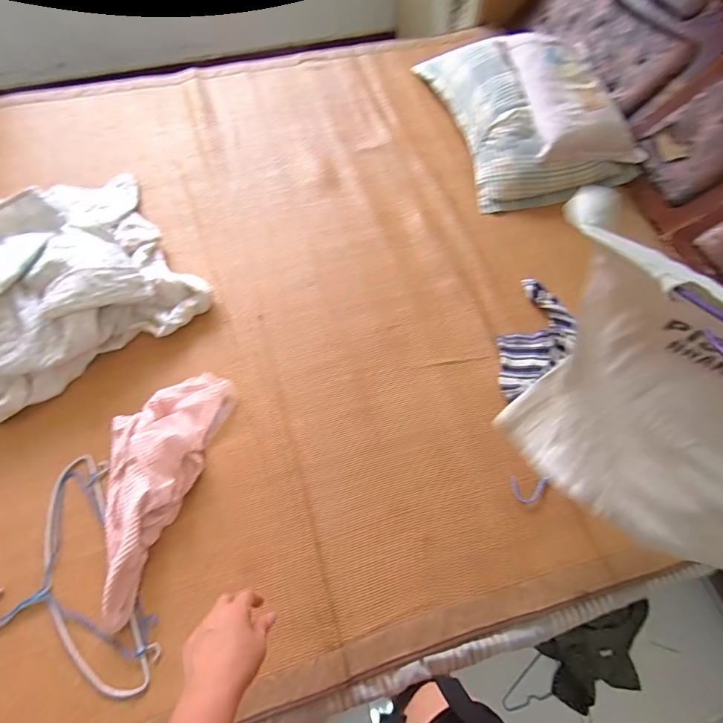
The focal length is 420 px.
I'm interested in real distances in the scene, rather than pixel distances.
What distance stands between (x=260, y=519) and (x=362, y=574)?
214 mm

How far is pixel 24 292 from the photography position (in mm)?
881

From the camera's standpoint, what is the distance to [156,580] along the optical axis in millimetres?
757

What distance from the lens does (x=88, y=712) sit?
0.666m

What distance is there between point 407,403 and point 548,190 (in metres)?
0.751

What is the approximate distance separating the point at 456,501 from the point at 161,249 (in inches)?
36.89

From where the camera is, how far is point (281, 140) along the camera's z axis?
129.0 centimetres

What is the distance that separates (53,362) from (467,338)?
2.985 ft

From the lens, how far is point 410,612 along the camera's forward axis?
0.751 metres

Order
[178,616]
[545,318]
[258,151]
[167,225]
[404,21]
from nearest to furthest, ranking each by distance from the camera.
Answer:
[178,616], [545,318], [167,225], [258,151], [404,21]

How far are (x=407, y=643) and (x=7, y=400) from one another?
0.896 meters

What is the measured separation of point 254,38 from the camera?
83.88 inches

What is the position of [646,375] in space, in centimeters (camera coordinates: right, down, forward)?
(42.1, 2.0, 62.4)

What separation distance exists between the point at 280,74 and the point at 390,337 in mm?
1063

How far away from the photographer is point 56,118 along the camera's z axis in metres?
1.244

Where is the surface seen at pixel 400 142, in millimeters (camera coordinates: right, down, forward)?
(120, -675, 1302)

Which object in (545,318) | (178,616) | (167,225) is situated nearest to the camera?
(178,616)

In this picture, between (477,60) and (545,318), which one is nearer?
(545,318)

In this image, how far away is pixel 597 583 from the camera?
0.761 m

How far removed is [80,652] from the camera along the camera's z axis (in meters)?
0.699

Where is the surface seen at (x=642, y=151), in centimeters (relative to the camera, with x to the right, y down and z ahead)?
(80.6, -60.4, 120.9)

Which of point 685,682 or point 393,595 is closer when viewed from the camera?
point 393,595

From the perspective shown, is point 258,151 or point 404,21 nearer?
point 258,151
